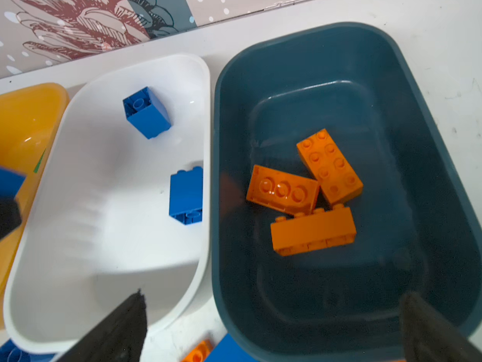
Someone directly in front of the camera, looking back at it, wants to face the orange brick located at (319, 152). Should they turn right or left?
Left.
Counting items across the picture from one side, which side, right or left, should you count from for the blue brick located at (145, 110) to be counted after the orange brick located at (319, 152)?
Right.
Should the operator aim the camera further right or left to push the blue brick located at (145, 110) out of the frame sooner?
Right.
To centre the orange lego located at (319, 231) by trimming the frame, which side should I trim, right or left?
Left.
